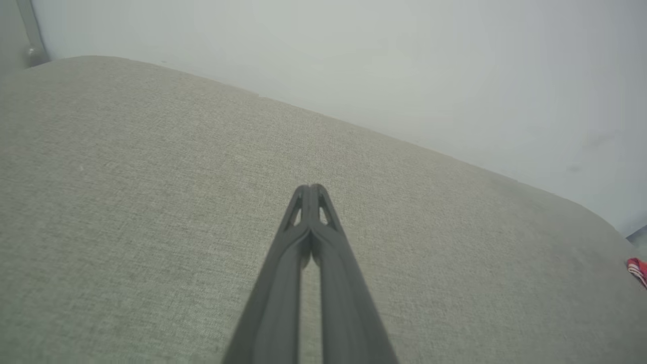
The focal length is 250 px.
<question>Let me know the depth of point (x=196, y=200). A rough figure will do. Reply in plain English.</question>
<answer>In this image, the depth of point (x=196, y=200) is roughly 203 mm.</answer>
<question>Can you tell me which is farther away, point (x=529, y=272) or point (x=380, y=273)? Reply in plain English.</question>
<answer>Given point (x=529, y=272) and point (x=380, y=273), the farther one from the lens is point (x=529, y=272).</answer>
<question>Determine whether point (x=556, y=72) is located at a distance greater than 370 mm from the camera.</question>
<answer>yes</answer>
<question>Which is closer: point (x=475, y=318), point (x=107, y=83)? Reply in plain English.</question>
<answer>In this photo, of point (x=475, y=318) and point (x=107, y=83), the one closer to the camera is point (x=475, y=318).</answer>
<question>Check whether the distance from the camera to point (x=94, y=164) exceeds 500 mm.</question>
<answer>no</answer>
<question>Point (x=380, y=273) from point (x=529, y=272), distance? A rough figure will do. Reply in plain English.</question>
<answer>The distance separating point (x=380, y=273) and point (x=529, y=272) is roughly 191 mm.</answer>
